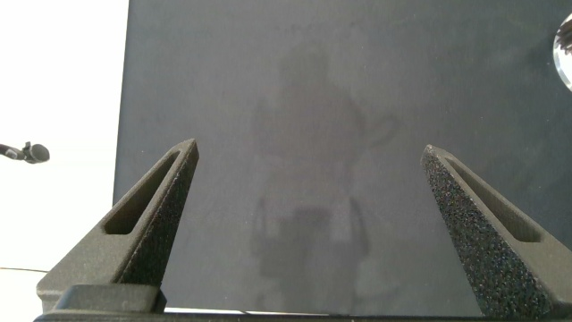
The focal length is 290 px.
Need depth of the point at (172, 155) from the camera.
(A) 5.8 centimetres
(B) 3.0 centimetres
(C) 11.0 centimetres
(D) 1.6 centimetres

C

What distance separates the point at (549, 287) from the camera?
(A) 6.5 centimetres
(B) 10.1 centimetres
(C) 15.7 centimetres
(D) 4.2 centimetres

A

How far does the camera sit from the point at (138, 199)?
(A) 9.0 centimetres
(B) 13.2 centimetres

A

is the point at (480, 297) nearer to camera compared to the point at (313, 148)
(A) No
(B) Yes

B

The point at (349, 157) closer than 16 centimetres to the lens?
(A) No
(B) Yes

A

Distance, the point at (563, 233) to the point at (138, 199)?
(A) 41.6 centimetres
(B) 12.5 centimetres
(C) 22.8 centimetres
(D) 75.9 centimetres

A

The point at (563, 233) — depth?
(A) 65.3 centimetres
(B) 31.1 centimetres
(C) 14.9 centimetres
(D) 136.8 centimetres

B

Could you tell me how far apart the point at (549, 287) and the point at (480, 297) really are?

2.4 centimetres

